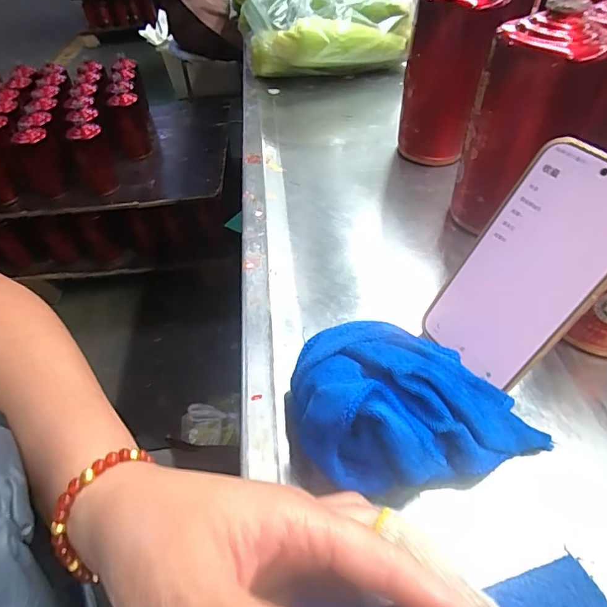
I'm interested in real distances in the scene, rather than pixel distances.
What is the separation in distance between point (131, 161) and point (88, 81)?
0.264 m

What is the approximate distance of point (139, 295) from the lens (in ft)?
4.069

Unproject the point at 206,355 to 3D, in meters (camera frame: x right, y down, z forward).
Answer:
(-0.263, 0.136, 1.202)

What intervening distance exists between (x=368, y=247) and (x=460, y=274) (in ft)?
0.366

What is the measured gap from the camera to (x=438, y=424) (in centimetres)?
26.4

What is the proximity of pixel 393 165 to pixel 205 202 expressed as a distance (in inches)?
28.01

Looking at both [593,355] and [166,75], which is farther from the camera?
[166,75]

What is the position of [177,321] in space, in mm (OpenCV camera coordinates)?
(-350, 45, 1224)

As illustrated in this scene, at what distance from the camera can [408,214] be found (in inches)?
17.14

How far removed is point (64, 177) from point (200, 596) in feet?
3.808

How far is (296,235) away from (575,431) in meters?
0.268

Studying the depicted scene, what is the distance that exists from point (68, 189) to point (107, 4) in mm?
1605

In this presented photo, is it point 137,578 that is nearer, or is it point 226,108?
point 137,578

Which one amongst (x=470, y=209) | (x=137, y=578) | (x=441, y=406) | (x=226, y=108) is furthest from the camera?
(x=226, y=108)

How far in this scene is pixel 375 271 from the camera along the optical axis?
38.7 cm

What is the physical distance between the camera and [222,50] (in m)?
1.339

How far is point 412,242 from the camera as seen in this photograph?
407mm

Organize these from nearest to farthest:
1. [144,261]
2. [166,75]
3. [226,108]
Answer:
[144,261] < [226,108] < [166,75]

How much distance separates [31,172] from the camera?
3.406 feet

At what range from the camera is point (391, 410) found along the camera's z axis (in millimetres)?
251

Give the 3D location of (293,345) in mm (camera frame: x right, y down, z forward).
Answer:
(-8, 30, 339)

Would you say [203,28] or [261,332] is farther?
[203,28]

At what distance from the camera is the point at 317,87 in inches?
25.86
